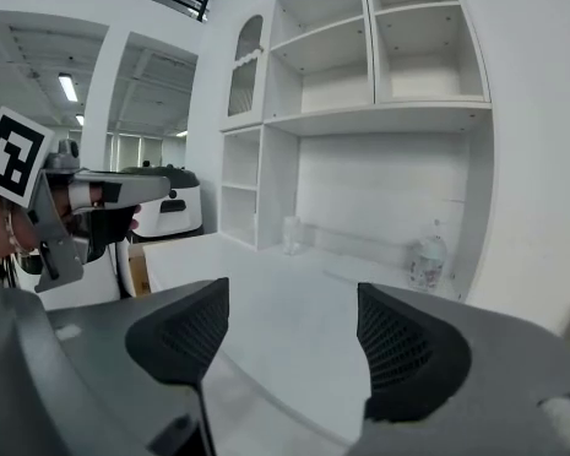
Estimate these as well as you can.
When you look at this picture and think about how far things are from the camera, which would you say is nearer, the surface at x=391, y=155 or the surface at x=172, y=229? surface at x=391, y=155
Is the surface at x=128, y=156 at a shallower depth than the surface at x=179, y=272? No
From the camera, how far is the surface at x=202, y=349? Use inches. 3.0
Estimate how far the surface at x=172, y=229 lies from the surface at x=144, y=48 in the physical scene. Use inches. 74.2
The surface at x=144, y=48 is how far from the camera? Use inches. 40.6
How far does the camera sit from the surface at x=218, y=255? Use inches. 26.9
